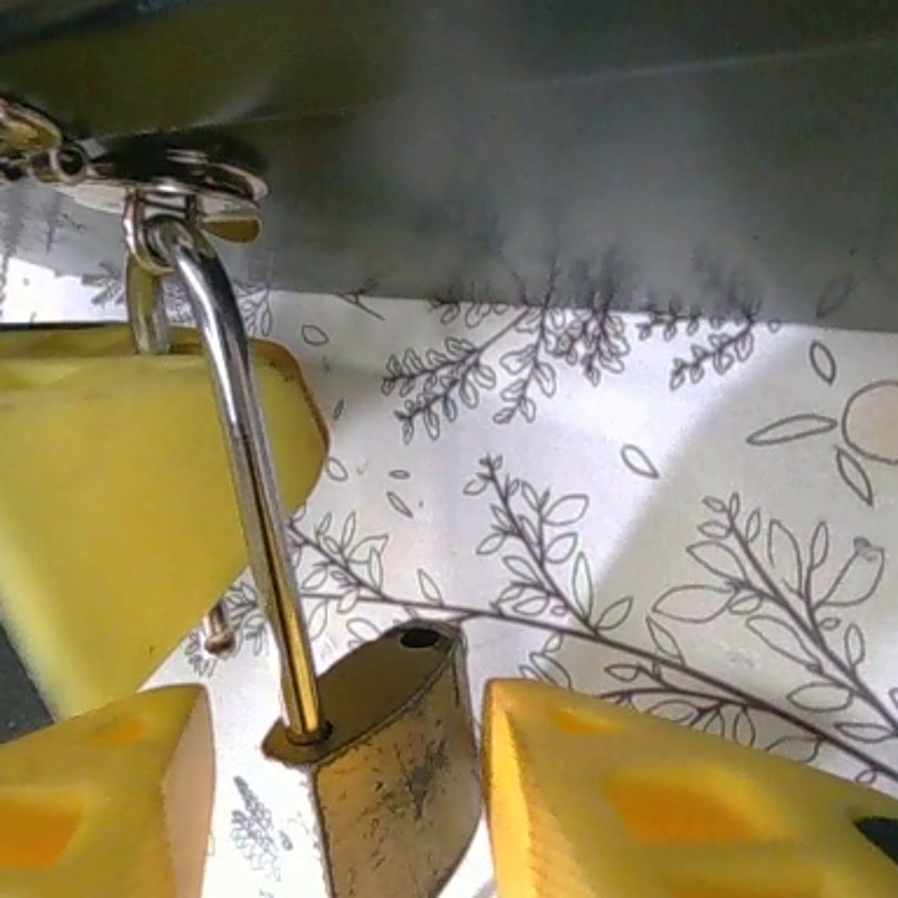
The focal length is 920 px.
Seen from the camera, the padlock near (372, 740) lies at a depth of 91 mm.
